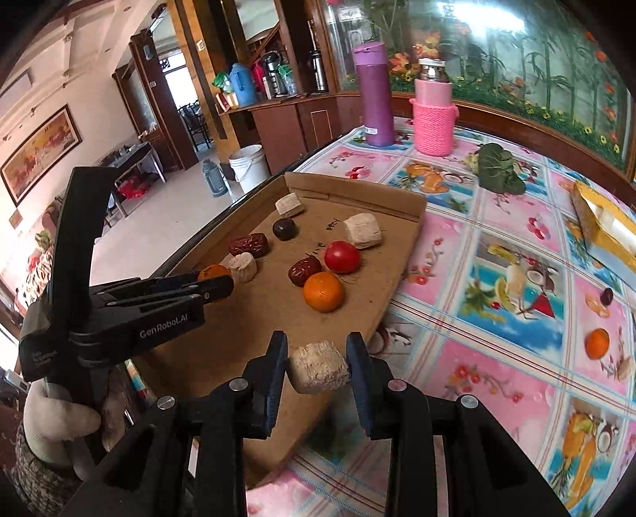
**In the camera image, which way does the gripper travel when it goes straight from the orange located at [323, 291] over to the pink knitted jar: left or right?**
right

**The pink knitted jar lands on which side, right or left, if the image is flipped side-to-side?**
left

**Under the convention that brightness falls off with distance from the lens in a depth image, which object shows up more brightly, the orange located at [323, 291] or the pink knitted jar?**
the orange

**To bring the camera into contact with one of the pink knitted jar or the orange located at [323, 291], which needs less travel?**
the orange

